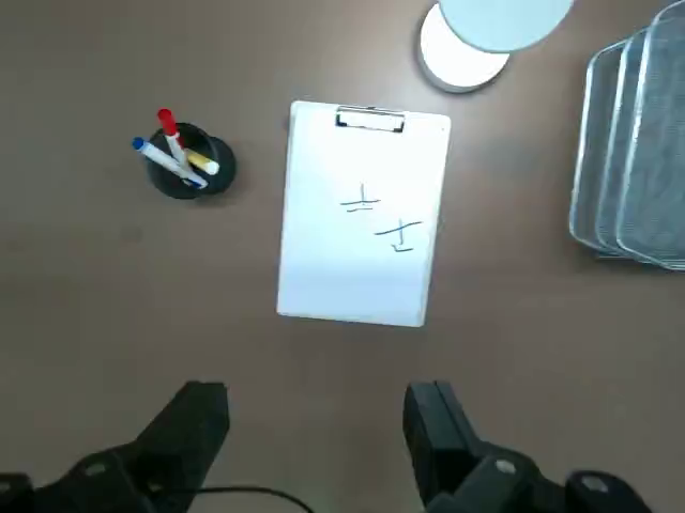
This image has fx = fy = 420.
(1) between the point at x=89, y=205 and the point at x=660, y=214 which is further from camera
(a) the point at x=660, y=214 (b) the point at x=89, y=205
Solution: (b) the point at x=89, y=205
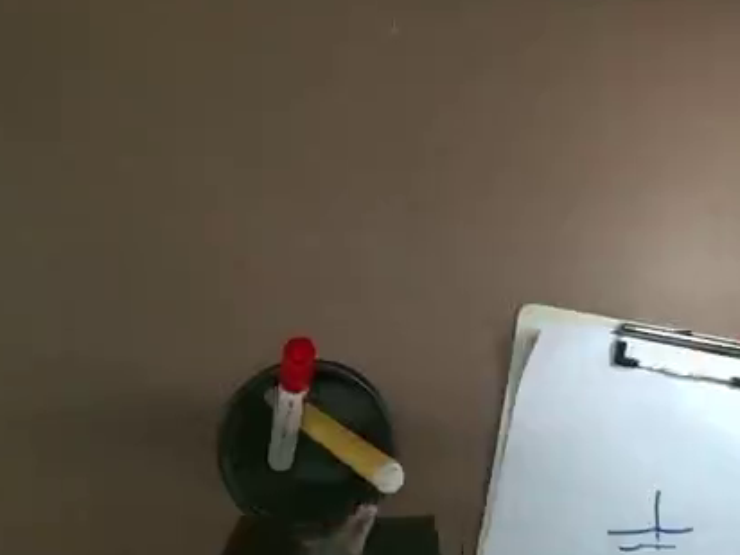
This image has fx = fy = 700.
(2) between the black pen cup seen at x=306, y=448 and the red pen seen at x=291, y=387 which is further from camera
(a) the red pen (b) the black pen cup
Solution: (b) the black pen cup
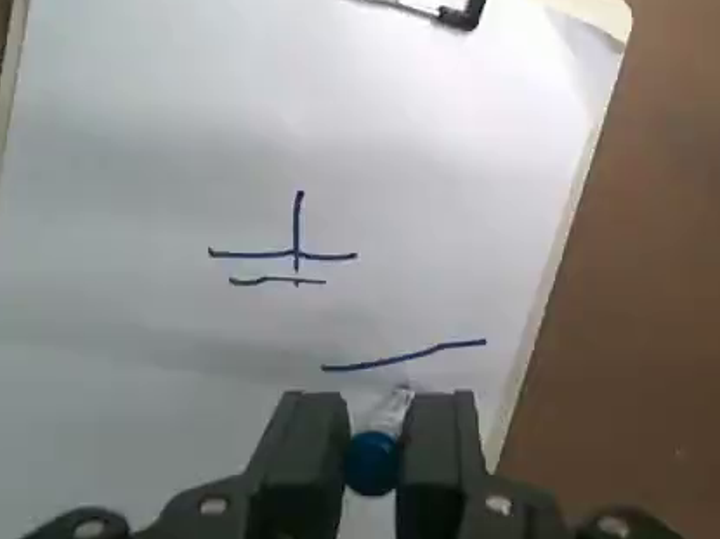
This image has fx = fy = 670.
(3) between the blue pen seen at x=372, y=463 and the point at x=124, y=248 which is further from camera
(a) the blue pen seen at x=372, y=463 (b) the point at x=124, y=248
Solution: (b) the point at x=124, y=248
